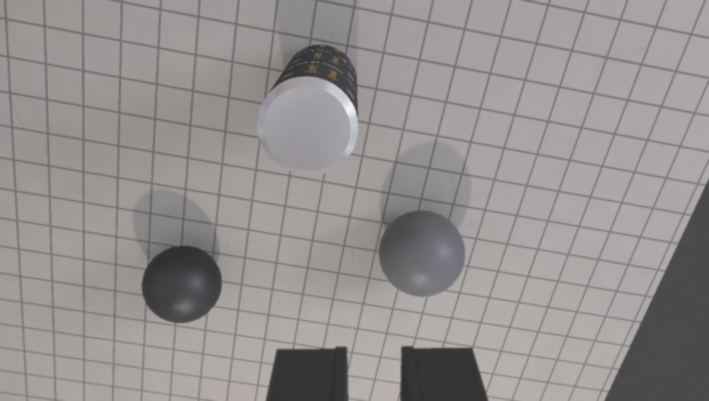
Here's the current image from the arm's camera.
the spot at x=483, y=130 camera depth	0.42 metres.
distance camera to the spot at x=436, y=114	0.42 metres.
the can at pixel x=311, y=112 depth (from camera)	0.28 metres.
dist the spot at x=483, y=130 to the ball at pixel x=421, y=253	0.11 metres.
distance from camera to the spot at x=620, y=132	0.42 metres.
